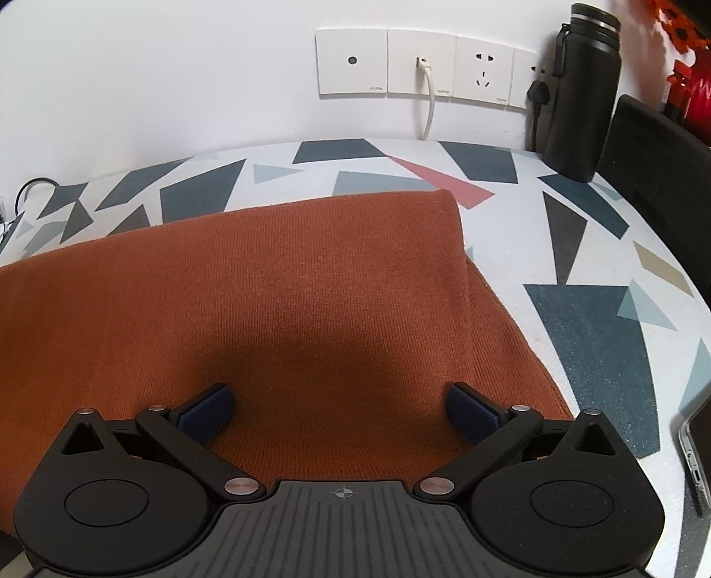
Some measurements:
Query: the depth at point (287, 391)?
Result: 148 millimeters
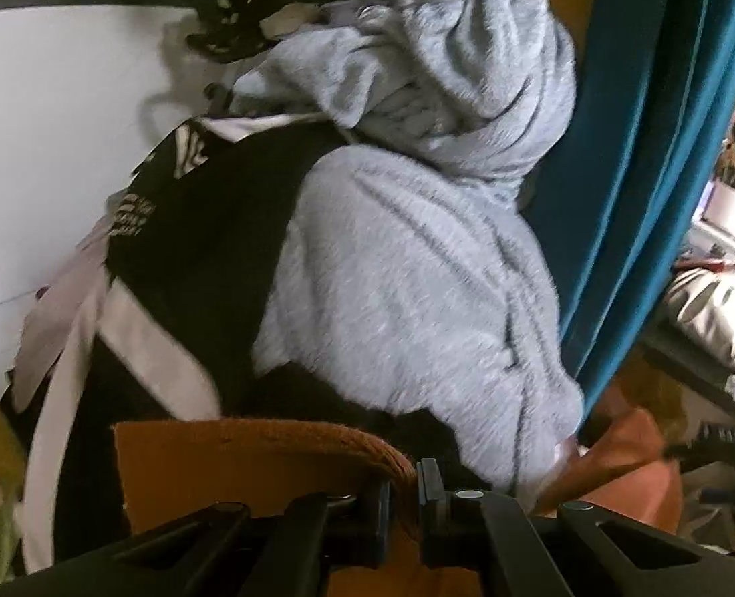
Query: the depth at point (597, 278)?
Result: 538 millimeters
